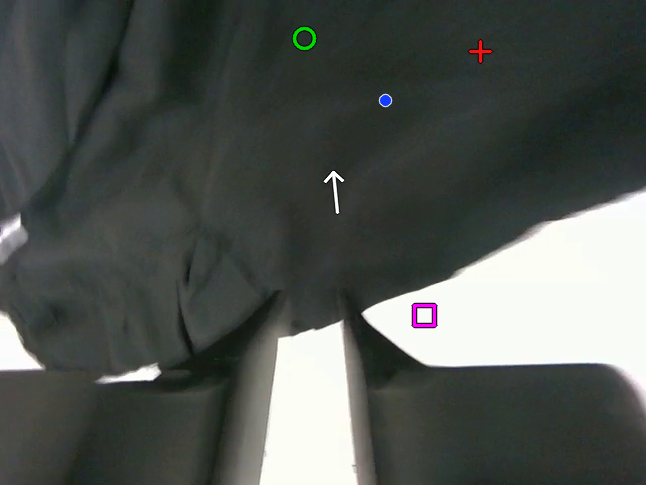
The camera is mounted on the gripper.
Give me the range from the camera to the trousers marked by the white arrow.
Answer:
17.8 cm
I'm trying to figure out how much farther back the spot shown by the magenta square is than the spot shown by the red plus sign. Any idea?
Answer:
6.1 cm
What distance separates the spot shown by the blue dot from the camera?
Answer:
15.8 cm
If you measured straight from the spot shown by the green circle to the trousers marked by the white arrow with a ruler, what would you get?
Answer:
5.6 cm
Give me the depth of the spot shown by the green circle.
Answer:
16.4 cm
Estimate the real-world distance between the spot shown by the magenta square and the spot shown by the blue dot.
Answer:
10.4 cm
